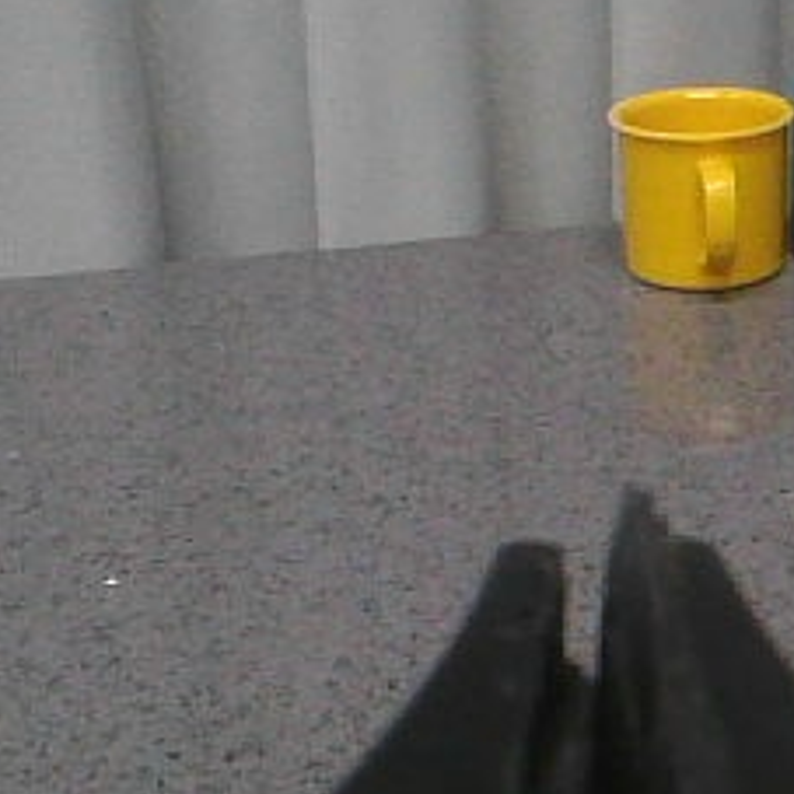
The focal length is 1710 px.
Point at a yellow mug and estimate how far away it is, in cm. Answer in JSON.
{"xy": [701, 148], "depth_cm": 66.5}
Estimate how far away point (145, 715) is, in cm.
42.8
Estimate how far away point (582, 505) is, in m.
0.526
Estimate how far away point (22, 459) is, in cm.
57.1
